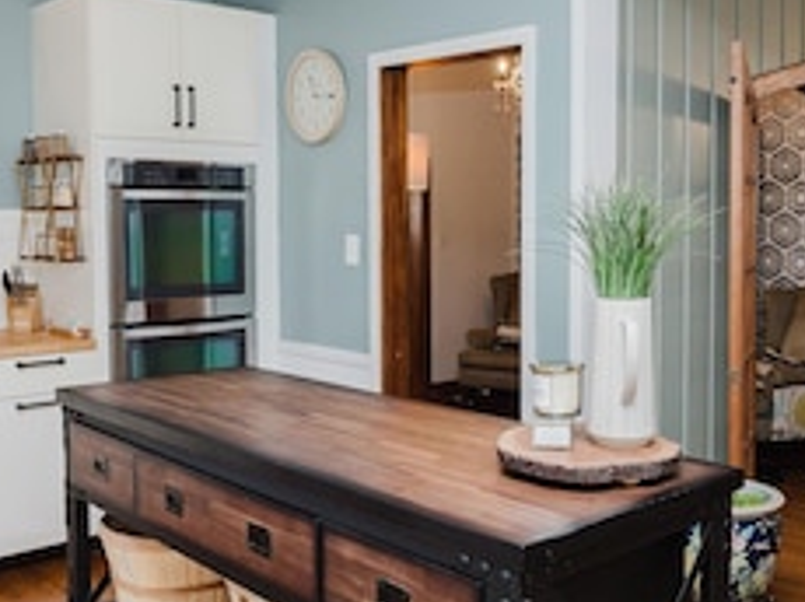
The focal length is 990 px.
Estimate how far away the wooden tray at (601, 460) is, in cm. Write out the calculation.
Opposite edges: (495, 450), (680, 467)
True span ≈ 34.7 cm
Span in pixels = sqrt((680 - 495)^2 + (467 - 450)^2) = 186 px
Distance = focal length * true span / span in pixels = 990 * 34.7 / 186 = 184.7 cm
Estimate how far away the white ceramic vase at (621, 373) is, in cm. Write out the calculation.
Opposite edges: (621, 298), (620, 447)
True span ≈ 29.1 cm
Span in pixels = sqrt((621 - 620)^2 + (447 - 298)^2) = 149 px
Distance = focal length * true span / span in pixels = 990 * 29.1 / 149 = 193.3 cm
